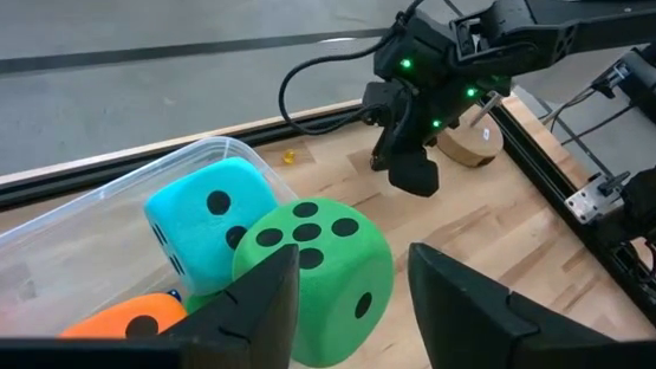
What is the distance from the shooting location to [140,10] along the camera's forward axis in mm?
1871

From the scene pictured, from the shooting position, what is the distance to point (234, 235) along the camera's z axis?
0.263 meters

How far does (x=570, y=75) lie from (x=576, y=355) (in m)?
0.570

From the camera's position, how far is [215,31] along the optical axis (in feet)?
6.512

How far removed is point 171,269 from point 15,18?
5.894 feet

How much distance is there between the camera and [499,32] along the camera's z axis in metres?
0.372

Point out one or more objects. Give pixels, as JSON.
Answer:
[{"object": "clear tub", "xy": [84, 211]}]

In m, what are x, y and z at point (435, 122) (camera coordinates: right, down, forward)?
(0.128, -0.074, 0.458)

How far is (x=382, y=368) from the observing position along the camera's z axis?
1.383ft

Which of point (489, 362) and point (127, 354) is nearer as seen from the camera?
point (127, 354)

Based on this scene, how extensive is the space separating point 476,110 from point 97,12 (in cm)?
181.5

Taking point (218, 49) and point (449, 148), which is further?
point (218, 49)

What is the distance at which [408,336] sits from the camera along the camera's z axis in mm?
454

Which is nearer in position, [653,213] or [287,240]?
[287,240]

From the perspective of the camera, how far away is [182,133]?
5.030ft

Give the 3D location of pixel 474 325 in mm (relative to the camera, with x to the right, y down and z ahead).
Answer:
(27, 26, 70)

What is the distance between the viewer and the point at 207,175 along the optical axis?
0.265 metres

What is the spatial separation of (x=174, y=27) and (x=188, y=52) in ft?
0.632
